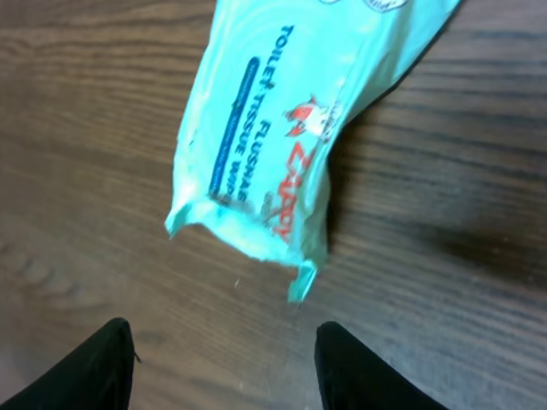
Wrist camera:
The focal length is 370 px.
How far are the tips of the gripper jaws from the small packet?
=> roughly 8.1 cm
